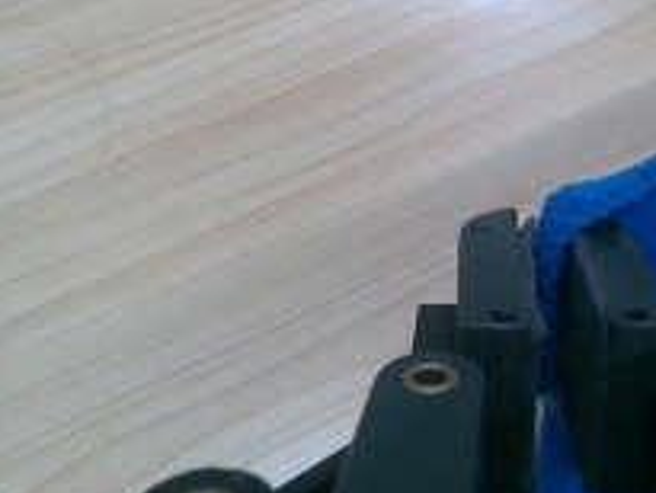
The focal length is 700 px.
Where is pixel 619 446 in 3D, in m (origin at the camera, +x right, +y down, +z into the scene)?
(0.033, 0.023, 0.074)

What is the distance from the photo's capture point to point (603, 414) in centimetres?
7.4

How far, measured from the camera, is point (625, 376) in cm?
7.3

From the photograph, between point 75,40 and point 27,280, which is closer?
point 27,280

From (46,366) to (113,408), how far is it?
0.070 ft

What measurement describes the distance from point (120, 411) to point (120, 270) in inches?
1.52

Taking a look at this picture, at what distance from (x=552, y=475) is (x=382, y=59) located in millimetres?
138

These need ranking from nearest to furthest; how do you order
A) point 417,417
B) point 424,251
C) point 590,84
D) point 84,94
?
point 417,417, point 424,251, point 590,84, point 84,94

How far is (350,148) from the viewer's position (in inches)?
8.26

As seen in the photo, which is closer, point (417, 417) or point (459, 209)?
point (417, 417)

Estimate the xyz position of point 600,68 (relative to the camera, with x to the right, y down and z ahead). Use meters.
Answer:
(0.088, -0.058, 0.213)

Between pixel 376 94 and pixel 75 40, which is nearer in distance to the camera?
pixel 376 94

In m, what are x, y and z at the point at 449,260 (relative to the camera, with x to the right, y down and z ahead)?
(0.033, 0.004, 0.188)

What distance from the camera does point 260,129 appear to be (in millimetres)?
217

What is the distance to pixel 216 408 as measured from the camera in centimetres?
17.7

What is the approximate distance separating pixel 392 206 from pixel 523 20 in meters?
0.09

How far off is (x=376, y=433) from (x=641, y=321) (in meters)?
0.03

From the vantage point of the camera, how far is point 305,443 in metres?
0.17

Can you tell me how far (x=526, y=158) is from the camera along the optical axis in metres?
0.20

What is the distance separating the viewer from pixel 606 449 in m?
0.07

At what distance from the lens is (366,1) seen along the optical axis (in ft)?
0.78

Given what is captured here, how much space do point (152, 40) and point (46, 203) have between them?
0.213ft

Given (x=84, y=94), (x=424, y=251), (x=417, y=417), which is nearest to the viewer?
(x=417, y=417)
